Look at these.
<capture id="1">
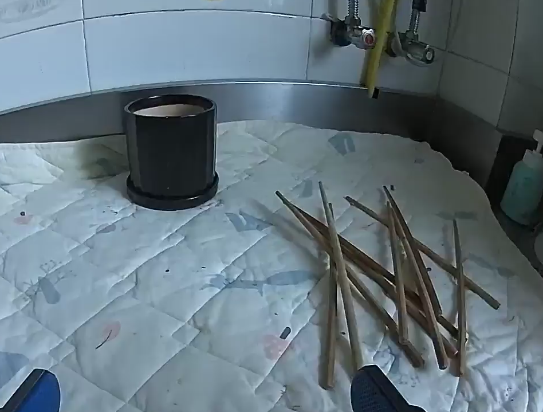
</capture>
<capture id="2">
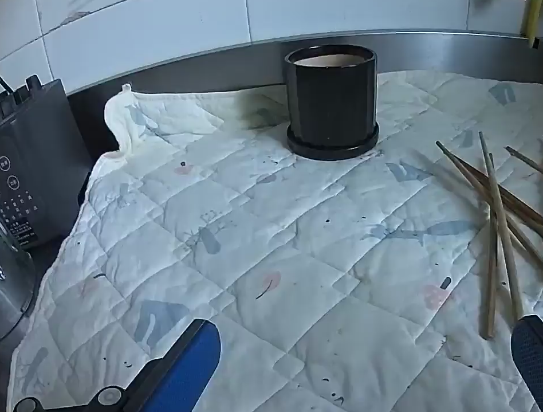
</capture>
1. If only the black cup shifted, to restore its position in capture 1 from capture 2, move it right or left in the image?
Left
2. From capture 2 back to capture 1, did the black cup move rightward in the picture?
No
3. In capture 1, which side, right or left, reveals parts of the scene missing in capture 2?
Right
